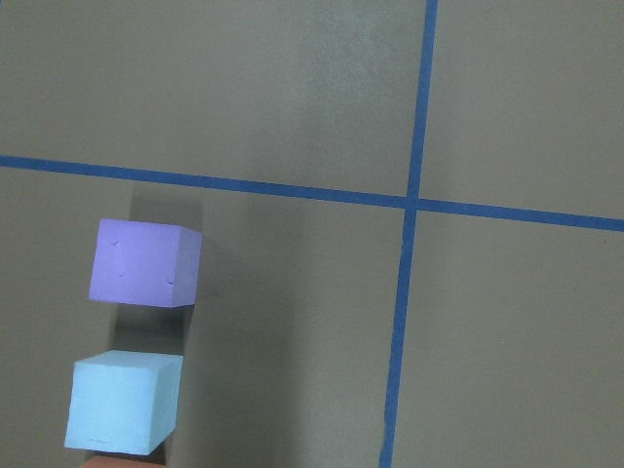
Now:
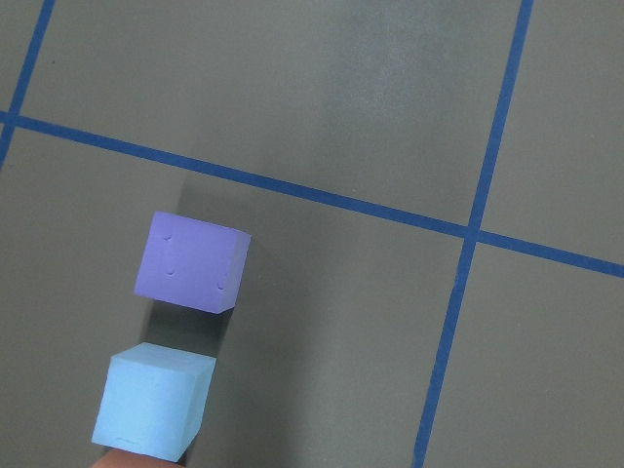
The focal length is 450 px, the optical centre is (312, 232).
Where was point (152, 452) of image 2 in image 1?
[124, 449]
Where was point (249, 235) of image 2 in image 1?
[200, 233]
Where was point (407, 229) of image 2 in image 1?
[349, 207]
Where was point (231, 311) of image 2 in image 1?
[192, 308]
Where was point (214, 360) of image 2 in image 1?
[180, 357]
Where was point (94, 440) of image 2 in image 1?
[66, 444]
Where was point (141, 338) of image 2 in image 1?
[110, 346]
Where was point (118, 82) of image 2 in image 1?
[60, 107]
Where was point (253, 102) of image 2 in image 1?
[189, 109]
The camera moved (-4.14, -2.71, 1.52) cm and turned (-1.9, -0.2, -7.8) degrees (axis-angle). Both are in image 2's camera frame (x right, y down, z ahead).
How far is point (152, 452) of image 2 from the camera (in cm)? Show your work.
In image 1: (124, 449)
Lens distortion: small
With the camera's turn undone = (124, 449) rotated by (1.9, 0.2, 7.8) degrees = (102, 404)
Disparity in x = 102 - 152 = -50 px
Pixels from centre = 102 - 312 = -210 px
Depth = (focal length * move right - pixels from centre * move ahead) / disparity = (450 * (-4.14) - (-210) * 1.52) / (-50) = (-1863 - (-319.2)) / (-50) = -1543.8 / (-50) = 30.9 cm
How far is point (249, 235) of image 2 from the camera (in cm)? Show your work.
In image 1: (200, 233)
Lens distortion: small
With the camera's turn undone = (200, 233) rotated by (1.9, 0.2, 7.8) degrees = (203, 203)
Disparity in x = 203 - 249 = -46 px
Pixels from centre = 203 - 312 = -109 px
Depth = (focal length * move right - pixels from centre * move ahead) / disparity = (450 * (-4.14) - (-109) * 1.52) / (-46) = (-1863 - (-165.68)) / (-46) = -1697.32 / (-46) = 36.9 cm
